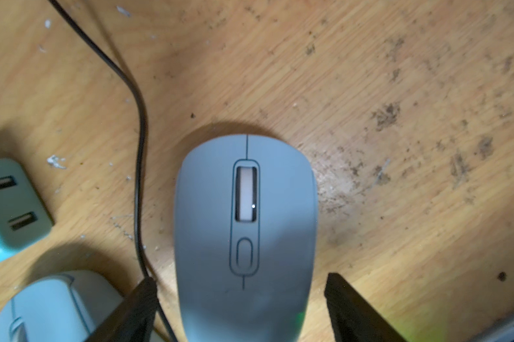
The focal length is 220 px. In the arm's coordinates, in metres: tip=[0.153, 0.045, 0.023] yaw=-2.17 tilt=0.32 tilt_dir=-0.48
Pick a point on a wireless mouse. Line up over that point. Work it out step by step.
Wireless mouse: pixel (244, 233)
Going straight down, the gripper lands at: (247, 289)
Offset right in the picture: about -0.001 m
Offset up in the picture: about 0.028 m
Picture right, in the arm's axes = (cos(yaw), sin(yaw)) = (cos(-2.17), sin(-2.17)) = (-0.564, -0.826)
Picture up, in the arm's axes = (-sin(yaw), cos(yaw)) = (0.826, -0.564)
Move = offset right * picture right + offset up * picture up = -0.001 * (-0.564, -0.826) + 0.028 * (0.826, -0.564) = (0.024, -0.015) m
Goal = tip + move = (0.153, 0.045) + (0.024, -0.015) = (0.177, 0.030) m
Length of the move = sqrt(0.024^2 + (-0.015)^2) = 0.028 m
Lined up to begin with (within 0.02 m)? 0.028 >= 0.02, so no
